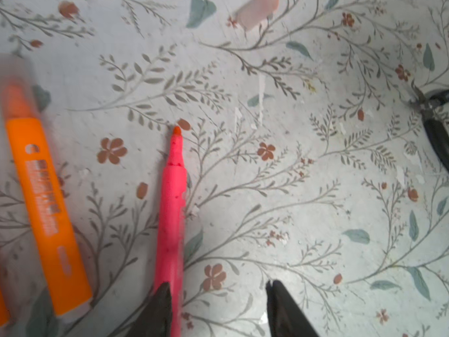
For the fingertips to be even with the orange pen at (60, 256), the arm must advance 15 millimeters.
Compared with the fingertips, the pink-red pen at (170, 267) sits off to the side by 27 millimeters to the left.
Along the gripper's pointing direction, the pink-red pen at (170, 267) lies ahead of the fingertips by 22 millimeters.
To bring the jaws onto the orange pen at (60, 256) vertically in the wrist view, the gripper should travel 3 millimeters up.
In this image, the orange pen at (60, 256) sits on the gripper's left.
